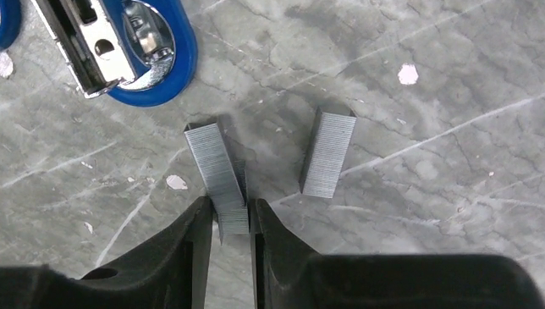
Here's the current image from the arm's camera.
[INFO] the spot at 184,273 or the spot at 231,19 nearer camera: spot at 184,273
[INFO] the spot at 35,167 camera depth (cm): 14.0
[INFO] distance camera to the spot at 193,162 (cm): 14.2
